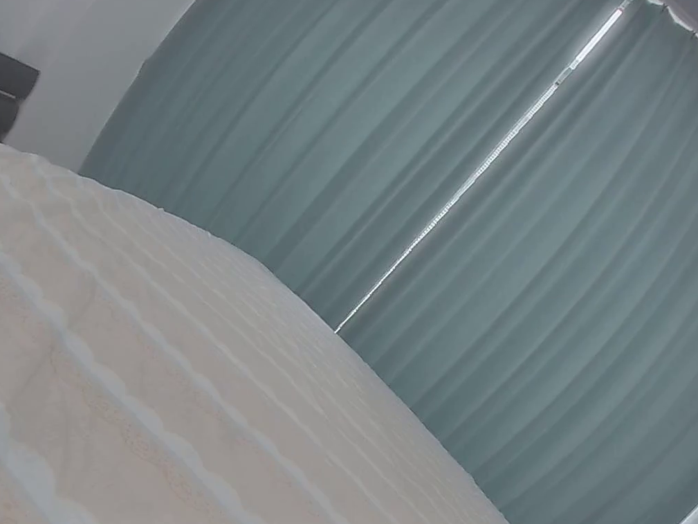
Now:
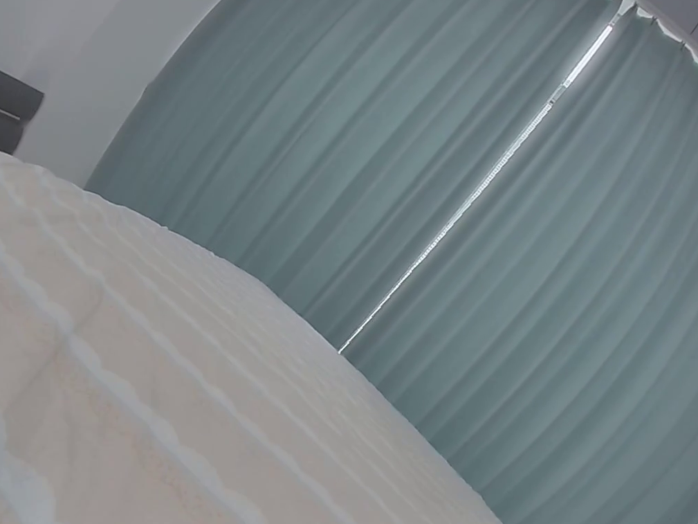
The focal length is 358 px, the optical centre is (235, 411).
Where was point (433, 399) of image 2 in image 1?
[431, 378]
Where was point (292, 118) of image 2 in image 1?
[292, 94]
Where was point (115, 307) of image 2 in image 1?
[107, 299]
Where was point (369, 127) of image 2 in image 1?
[370, 104]
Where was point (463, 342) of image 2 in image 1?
[461, 323]
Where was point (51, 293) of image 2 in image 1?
[47, 289]
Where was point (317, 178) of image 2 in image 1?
[317, 156]
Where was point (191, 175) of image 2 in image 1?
[190, 152]
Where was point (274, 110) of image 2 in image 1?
[274, 86]
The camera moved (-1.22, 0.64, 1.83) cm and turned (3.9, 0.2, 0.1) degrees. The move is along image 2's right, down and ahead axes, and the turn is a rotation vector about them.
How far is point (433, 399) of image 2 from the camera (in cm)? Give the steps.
In image 1: (431, 378)
Lens distortion: too large to triangulate
Depth by eye ≈ 123.7 cm
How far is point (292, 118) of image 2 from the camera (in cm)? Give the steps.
In image 1: (292, 94)
Lens distortion: too large to triangulate
Depth by eye ≈ 125.0 cm
